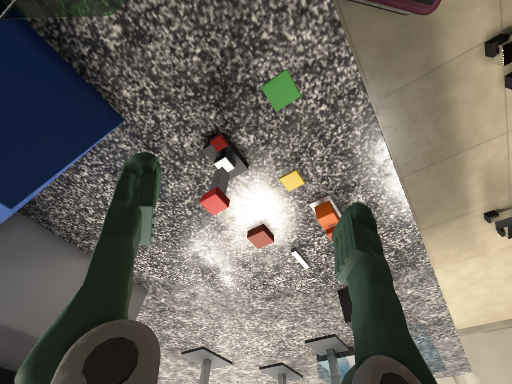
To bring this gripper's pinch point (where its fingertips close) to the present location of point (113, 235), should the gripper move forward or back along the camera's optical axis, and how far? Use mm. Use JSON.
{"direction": "back", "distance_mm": 58}

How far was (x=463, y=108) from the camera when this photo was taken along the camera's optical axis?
134.9cm

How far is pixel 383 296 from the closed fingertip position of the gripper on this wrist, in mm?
76

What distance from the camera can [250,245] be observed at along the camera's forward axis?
771 mm

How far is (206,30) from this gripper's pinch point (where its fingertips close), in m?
0.421

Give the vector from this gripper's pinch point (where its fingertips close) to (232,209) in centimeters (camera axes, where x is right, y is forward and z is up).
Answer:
(-6.5, 54.5, -4.5)

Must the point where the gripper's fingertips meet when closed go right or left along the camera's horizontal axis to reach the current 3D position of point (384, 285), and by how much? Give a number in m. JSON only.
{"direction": "right", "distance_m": 0.050}

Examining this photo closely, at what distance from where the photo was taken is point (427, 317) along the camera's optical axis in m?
1.020

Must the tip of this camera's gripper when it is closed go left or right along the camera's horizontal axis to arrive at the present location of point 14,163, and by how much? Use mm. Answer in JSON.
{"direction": "left", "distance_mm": 316}

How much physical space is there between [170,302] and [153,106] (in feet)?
2.701

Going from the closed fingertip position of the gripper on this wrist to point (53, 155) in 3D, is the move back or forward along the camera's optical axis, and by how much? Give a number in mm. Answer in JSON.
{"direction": "forward", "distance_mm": 226}

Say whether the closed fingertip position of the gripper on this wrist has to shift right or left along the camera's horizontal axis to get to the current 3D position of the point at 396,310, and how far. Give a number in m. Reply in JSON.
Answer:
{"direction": "right", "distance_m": 0.049}

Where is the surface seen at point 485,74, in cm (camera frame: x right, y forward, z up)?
(119.0, 124.2, 60.9)

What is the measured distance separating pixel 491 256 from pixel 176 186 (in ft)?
9.085

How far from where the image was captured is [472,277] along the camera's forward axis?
2293 mm

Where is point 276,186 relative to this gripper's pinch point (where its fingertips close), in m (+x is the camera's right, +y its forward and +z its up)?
(0.055, 0.492, 0.019)

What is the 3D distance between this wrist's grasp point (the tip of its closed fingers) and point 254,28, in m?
0.410

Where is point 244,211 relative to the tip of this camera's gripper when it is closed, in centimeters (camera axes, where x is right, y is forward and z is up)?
(-3.2, 54.8, -5.1)

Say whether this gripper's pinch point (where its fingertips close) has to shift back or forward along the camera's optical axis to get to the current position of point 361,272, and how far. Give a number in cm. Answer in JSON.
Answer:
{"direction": "back", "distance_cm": 3.6}

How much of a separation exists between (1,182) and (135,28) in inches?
12.78
